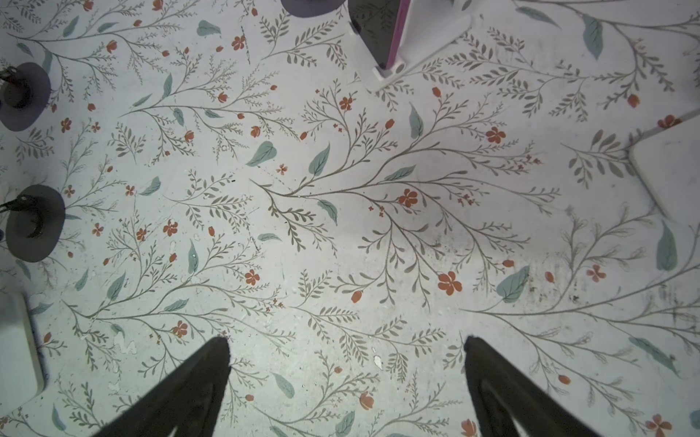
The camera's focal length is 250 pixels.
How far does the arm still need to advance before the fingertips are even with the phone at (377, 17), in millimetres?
170 millimetres
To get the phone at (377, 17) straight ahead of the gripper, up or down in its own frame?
up
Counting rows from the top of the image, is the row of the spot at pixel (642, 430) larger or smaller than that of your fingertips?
larger
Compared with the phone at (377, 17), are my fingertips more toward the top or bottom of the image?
bottom
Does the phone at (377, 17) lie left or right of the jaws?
right
